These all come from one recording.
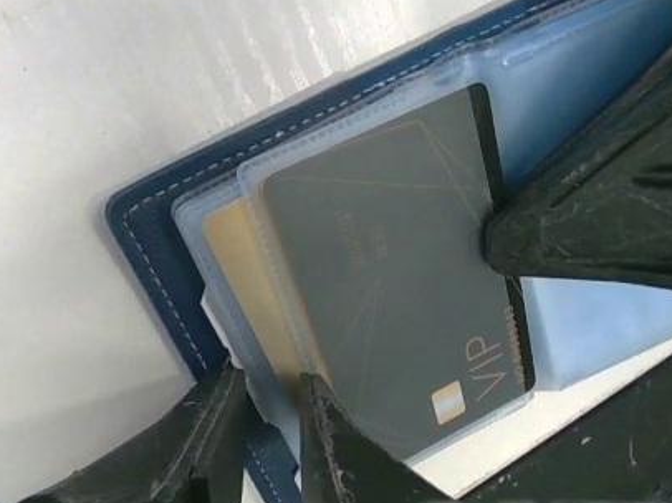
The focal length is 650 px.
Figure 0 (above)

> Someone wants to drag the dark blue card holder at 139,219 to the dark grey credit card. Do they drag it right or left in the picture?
Right.
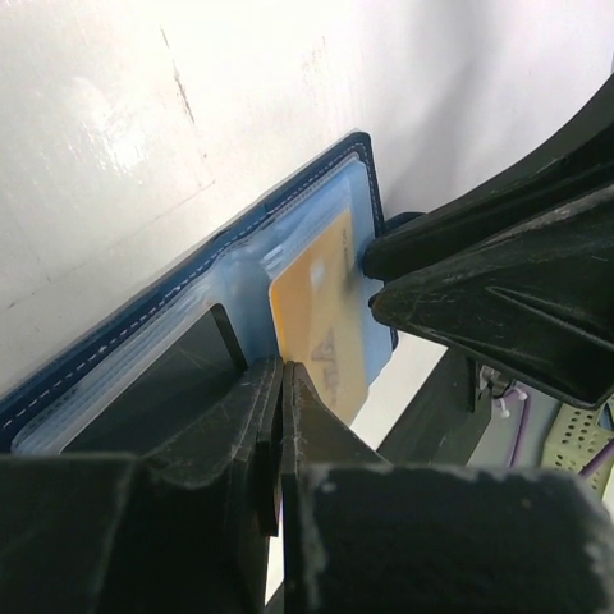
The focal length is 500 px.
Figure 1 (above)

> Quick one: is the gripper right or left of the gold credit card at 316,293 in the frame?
Left.
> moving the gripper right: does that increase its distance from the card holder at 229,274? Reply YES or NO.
YES.
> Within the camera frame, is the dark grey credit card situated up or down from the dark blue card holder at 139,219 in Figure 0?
Down.
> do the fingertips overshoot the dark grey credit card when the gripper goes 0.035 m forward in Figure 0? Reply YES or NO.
YES.
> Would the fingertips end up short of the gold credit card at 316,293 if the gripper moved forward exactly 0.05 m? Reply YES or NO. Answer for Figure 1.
NO.
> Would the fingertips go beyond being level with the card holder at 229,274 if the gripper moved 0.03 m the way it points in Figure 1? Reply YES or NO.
YES.
